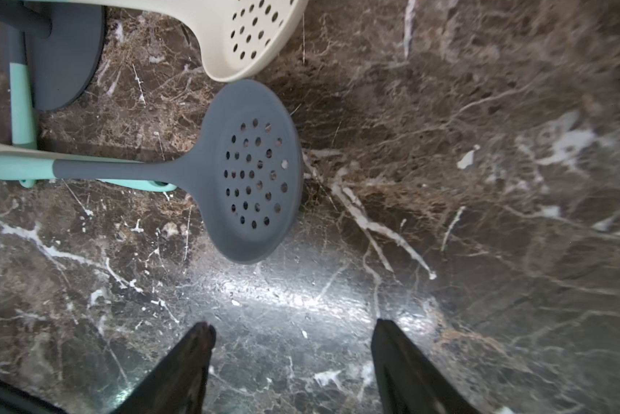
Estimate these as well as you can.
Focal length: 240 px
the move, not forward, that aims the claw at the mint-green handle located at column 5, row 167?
24.9 cm left, 1.4 cm up.

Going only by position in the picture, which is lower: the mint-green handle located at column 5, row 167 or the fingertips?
The fingertips.

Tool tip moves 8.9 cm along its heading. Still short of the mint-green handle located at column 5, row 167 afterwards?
Yes.

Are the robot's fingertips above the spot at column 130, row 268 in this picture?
No.

